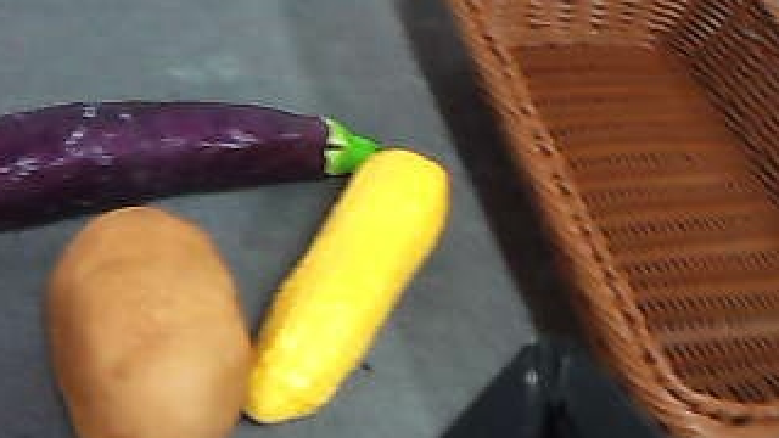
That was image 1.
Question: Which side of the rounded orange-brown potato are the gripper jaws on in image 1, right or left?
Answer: right

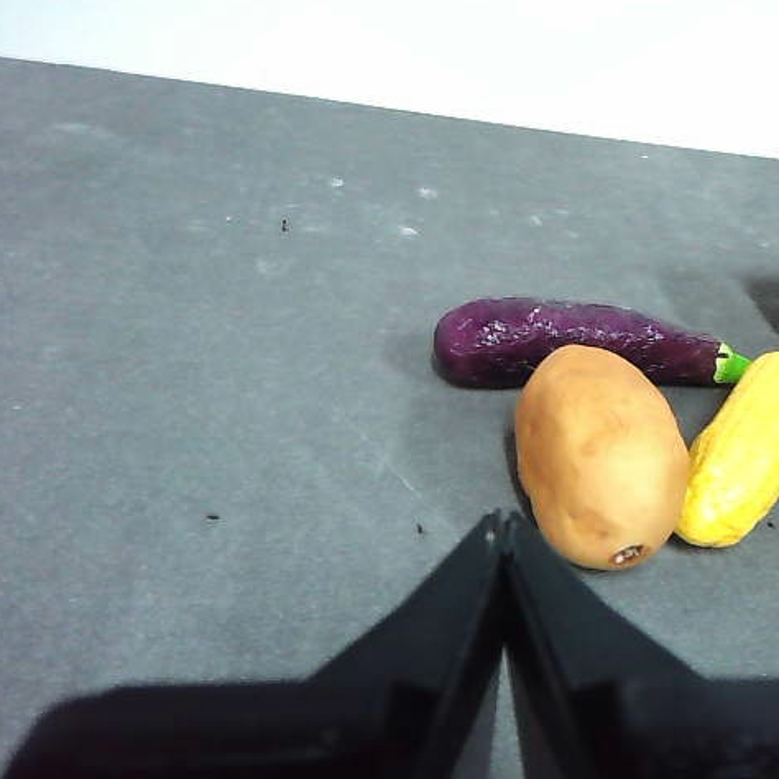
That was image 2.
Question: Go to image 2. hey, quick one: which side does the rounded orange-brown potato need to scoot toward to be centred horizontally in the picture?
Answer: left

